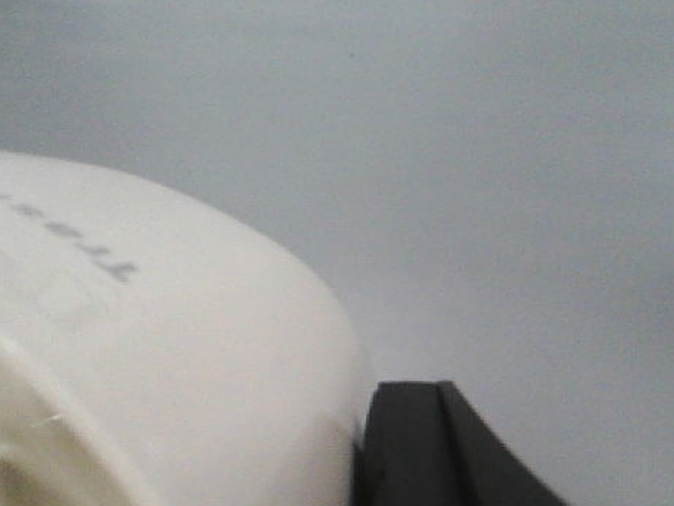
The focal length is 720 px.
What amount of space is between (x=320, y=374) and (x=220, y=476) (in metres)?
0.027

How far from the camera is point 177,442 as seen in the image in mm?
82

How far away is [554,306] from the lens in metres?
1.299

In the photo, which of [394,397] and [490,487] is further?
[394,397]

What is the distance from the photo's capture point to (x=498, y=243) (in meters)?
1.385

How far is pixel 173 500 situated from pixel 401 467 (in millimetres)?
33

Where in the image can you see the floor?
[571, 134]

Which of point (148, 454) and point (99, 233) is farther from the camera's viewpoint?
point (99, 233)

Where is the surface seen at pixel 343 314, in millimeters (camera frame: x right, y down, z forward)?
(11, 103, 1194)

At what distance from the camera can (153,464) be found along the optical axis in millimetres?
78

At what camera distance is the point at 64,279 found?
0.304ft

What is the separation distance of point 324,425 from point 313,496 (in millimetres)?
11

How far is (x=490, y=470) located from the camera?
9.3 centimetres

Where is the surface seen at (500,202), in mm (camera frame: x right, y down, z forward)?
(329, -101, 1448)

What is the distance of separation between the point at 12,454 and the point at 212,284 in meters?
0.086

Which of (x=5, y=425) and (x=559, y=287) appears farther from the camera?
(x=559, y=287)

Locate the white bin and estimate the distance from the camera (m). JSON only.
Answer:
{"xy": [166, 354], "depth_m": 0.090}

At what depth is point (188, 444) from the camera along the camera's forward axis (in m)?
0.083

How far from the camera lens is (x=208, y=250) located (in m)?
0.114
